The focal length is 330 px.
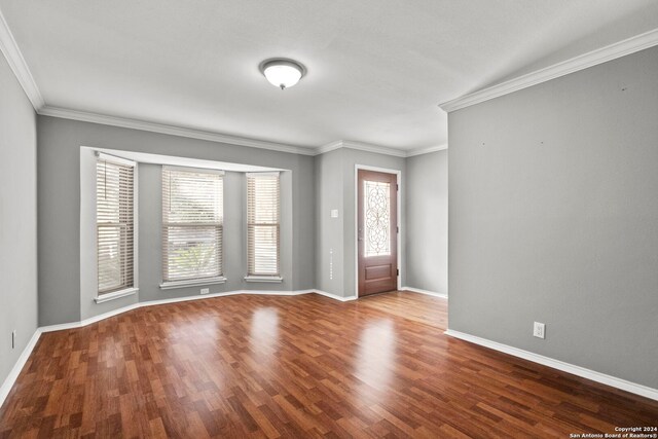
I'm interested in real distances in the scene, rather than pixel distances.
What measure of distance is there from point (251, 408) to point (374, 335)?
181cm

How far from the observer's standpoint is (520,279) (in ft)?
10.3

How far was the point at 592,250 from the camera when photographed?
106 inches

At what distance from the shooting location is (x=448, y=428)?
2025mm

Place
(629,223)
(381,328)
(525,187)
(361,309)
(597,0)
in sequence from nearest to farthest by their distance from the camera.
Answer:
(597,0), (629,223), (525,187), (381,328), (361,309)

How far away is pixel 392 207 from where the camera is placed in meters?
6.19

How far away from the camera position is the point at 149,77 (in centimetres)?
308

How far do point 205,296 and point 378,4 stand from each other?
16.5 feet

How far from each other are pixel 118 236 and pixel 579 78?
569 centimetres

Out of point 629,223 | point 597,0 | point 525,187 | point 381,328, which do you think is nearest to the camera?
point 597,0

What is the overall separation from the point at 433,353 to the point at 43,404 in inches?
126

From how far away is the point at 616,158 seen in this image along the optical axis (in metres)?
2.58

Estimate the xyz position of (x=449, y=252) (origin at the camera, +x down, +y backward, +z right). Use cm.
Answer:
(38, -378, 140)

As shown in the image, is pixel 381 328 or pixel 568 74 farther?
pixel 381 328

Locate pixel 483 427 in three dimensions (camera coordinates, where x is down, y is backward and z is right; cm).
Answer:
(129, -204, 96)

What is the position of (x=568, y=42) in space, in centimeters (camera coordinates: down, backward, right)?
(-135, -250, 183)

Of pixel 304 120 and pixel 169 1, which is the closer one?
pixel 169 1

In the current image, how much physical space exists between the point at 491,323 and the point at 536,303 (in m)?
0.50

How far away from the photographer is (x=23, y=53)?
2.67 m

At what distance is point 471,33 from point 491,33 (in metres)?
0.15

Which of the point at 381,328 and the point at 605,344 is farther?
the point at 381,328

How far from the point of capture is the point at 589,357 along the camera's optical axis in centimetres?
269

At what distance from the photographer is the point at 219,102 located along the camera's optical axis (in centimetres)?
370
